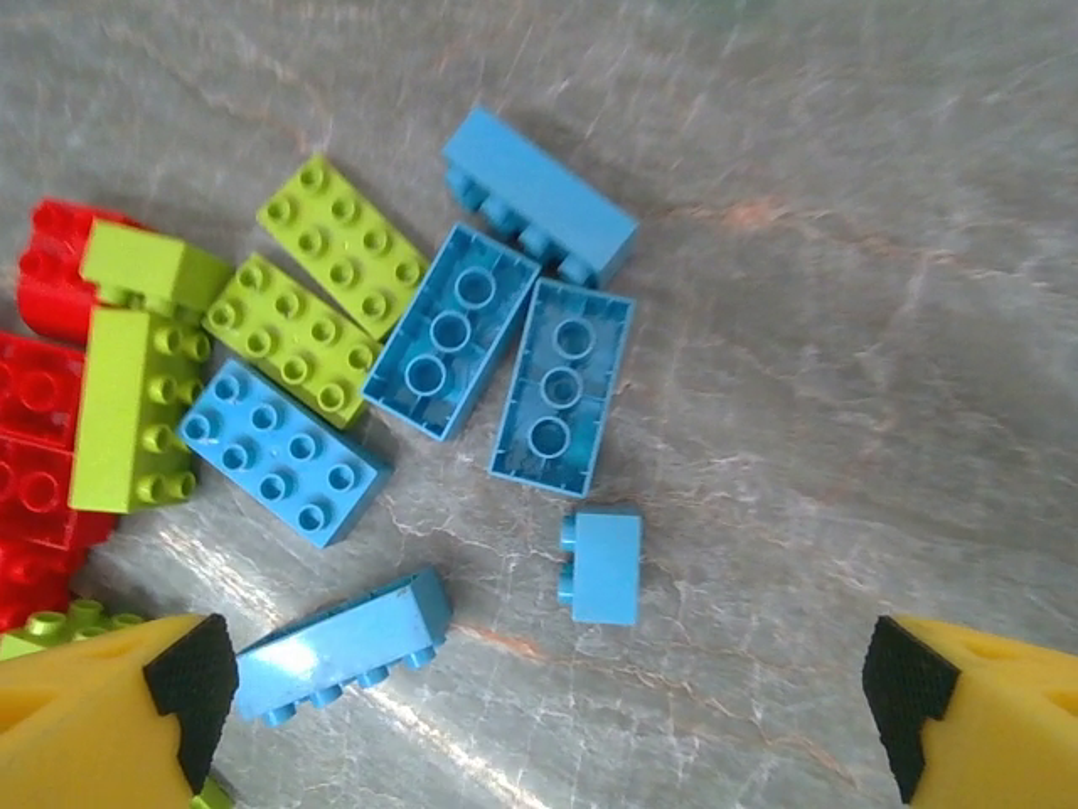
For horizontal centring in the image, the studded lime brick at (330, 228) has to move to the right.
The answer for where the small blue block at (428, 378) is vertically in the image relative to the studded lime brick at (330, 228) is down.
